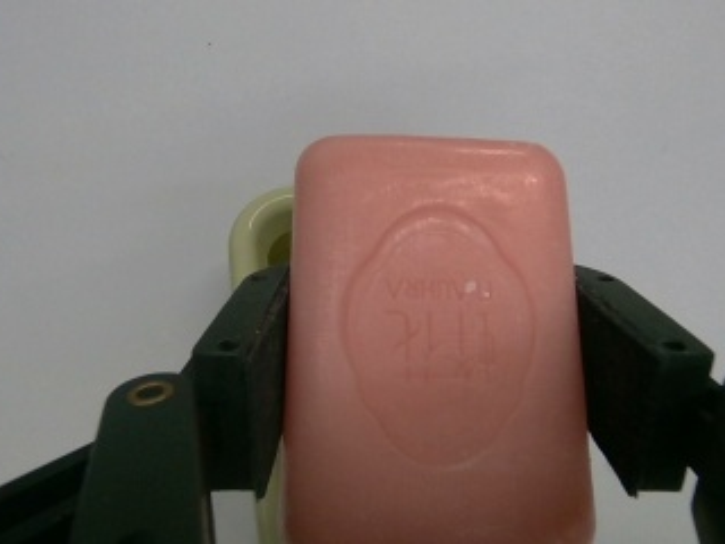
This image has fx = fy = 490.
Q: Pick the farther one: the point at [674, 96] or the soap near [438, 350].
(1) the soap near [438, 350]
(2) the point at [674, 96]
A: 2
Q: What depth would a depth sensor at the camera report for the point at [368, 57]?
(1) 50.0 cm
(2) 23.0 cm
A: 2
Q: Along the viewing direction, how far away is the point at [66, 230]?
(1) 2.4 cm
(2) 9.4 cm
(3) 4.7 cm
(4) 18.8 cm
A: 4
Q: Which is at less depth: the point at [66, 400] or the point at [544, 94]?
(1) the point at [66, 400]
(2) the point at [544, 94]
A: 1
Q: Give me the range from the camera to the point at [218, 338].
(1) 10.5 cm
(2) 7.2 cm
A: 2
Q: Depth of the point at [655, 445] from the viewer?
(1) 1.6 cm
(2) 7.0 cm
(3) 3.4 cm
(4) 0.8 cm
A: 2
